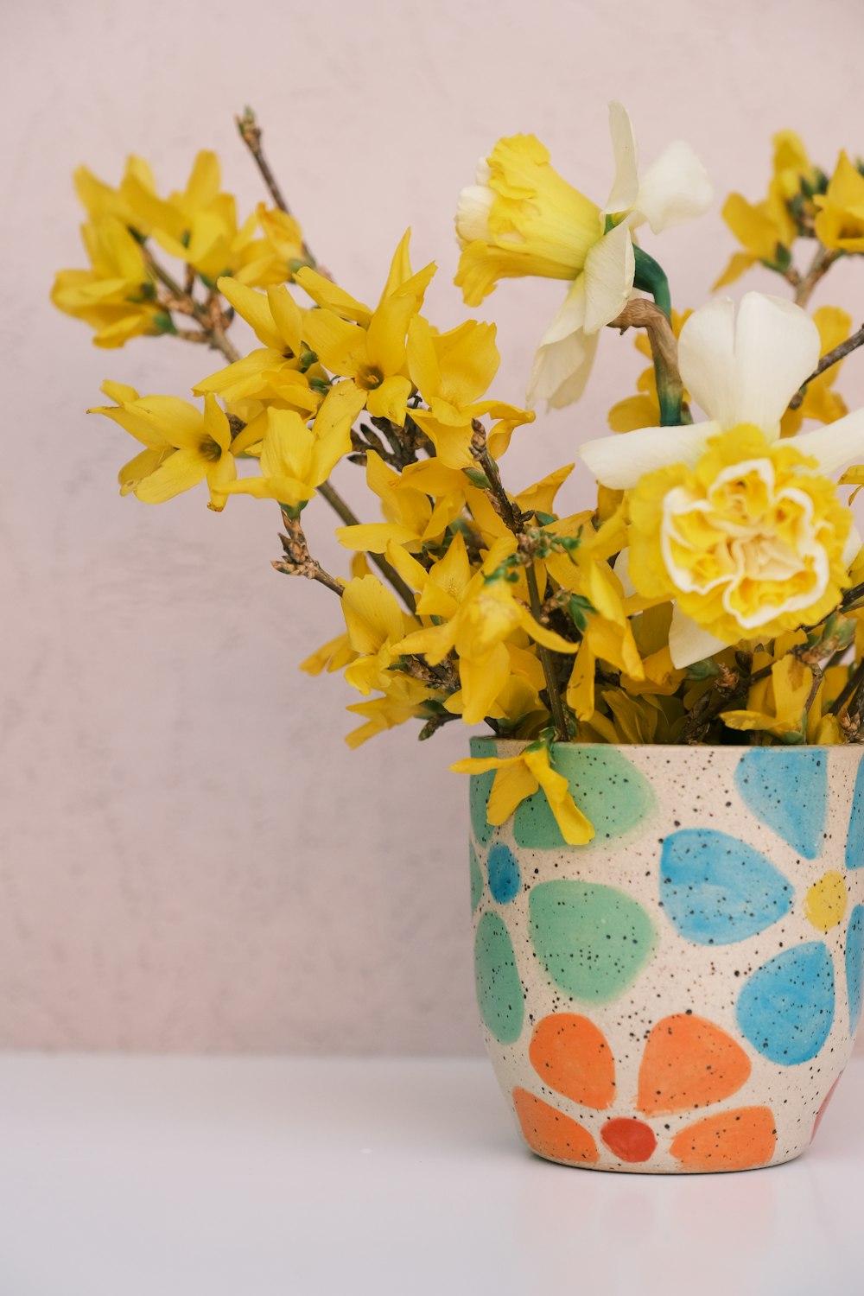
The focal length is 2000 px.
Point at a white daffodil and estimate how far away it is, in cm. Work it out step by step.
Pixel: (570, 240)
Edges: (529, 401), (635, 139)
Apparent span = sqrt((635 - 529)^2 + (401 - 139)^2) = 283 px
Physical span ≈ 6.9 cm
Distance = focal length * physical span / apparent span = 2000 * 6.9 / 283 = 48.8 cm
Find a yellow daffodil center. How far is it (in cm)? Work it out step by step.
Pixel: (742, 536)
Edges: (631, 505), (843, 565)
Apparent span = sqrt((843 - 631)^2 + (565 - 505)^2) = 220 px
Physical span ≈ 4.7 cm
Distance = focal length * physical span / apparent span = 2000 * 4.7 / 220 = 42.7 cm
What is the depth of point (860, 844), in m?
0.502
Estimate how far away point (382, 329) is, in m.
0.478
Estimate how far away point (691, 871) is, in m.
0.476
